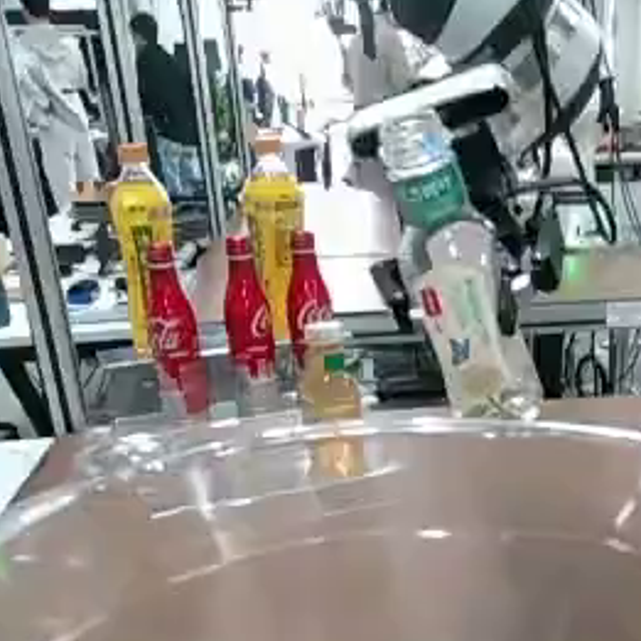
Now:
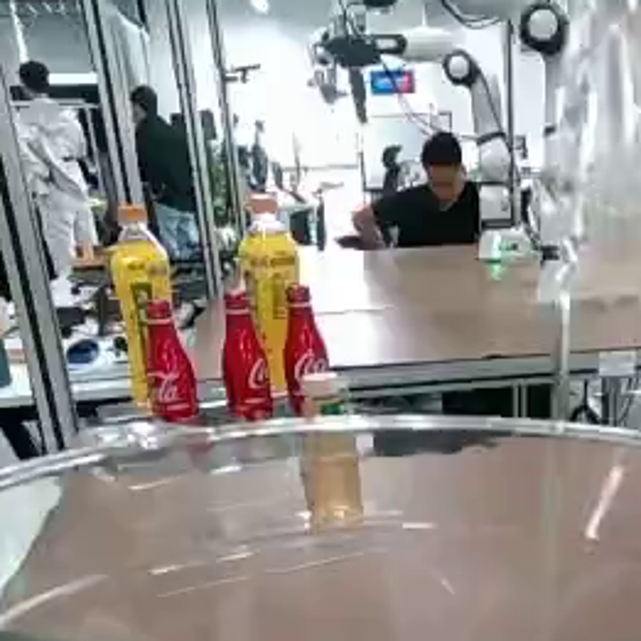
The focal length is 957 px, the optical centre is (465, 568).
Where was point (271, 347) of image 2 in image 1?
[274, 294]
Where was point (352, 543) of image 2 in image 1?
[352, 533]
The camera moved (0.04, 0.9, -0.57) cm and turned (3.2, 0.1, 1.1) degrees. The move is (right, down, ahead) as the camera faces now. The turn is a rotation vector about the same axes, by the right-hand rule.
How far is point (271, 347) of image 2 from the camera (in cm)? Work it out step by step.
In image 1: (274, 294)
Lens distortion: small
Corrected for the turn = (274, 294) rotated by (-3.2, -0.1, -1.1) degrees = (270, 355)
Parallax in y = 355 − 347 = 8 px, too small to triangulate
Estimated depth ≈ 111.1 cm
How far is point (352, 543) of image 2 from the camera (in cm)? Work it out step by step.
In image 1: (352, 533)
Lens distortion: small
Corrected for the turn = (352, 533) rotated by (-3.2, -0.1, -1.1) degrees = (350, 589)
Parallax in y = 589 − 543 = 46 px
Pixels from centre = 589 − 568 = 21 px
Depth = (focal length × move down − pixels from centre × move ahead) ÷ parallax = (957 × 0.9 − 21 × (-0.57)) ÷ 46 = (861.3 − (-11.97)) ÷ 46 = 873.27 ÷ 46 = 19.0 cm
